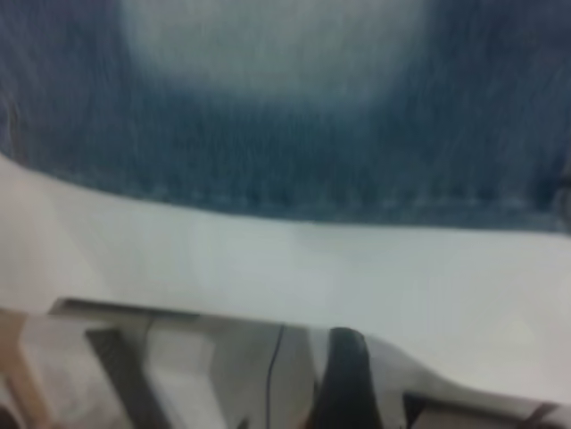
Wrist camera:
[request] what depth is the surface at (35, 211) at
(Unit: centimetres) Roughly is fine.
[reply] 46 cm
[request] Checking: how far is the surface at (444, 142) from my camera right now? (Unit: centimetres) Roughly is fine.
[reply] 23 cm
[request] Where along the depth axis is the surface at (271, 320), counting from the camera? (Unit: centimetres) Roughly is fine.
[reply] 34 cm
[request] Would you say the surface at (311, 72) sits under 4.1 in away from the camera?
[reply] no
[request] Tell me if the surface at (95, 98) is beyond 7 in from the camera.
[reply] yes
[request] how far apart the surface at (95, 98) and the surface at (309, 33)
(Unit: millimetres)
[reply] 157 mm
